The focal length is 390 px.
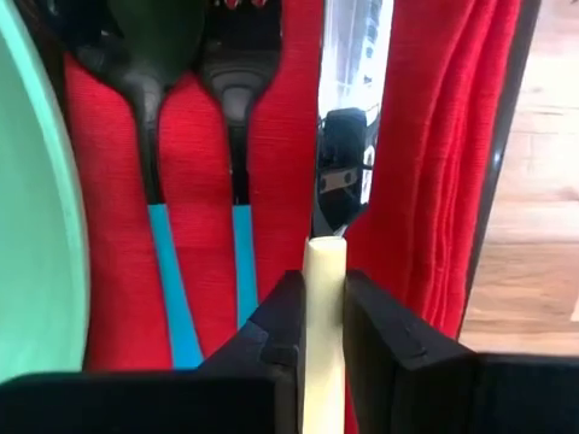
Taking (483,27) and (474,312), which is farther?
(474,312)

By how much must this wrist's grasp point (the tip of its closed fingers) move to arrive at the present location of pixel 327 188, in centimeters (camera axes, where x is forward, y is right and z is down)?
(-0.4, 0.2, -2.6)

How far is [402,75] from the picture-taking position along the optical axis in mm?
105

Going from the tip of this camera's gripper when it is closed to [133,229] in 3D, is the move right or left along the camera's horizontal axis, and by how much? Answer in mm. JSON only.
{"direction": "left", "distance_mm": 55}

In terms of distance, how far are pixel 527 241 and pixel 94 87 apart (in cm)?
14.1

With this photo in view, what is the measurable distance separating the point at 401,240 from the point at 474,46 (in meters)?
0.06

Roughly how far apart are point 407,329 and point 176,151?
76mm

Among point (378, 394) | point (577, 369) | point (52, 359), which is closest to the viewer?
point (577, 369)

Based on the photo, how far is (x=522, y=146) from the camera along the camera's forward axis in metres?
0.12

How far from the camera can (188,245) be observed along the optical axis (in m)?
0.12

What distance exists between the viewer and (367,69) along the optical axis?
0.10 meters

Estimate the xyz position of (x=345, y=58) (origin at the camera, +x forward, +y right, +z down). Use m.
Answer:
(0.098, 0.014, -0.040)

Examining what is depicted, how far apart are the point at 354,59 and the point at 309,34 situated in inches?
0.55

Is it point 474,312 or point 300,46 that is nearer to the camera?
point 300,46

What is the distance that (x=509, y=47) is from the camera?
0.11 metres

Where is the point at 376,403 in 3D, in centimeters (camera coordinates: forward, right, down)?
(6.9, 1.5, 3.3)

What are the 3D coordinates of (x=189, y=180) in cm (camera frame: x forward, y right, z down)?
(11.1, -2.9, -1.1)

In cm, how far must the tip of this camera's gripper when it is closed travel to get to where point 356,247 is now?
1.9

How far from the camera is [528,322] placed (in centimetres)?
14.0

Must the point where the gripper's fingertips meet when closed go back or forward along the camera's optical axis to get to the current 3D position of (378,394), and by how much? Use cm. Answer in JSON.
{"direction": "back", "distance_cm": 4.1}

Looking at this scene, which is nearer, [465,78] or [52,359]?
[465,78]

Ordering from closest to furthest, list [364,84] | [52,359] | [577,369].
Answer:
[577,369], [364,84], [52,359]

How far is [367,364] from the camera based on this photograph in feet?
0.24

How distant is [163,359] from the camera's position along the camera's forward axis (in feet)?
0.42

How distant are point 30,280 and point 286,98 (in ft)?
0.33

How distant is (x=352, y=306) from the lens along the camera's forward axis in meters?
0.08

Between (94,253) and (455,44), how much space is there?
117 mm
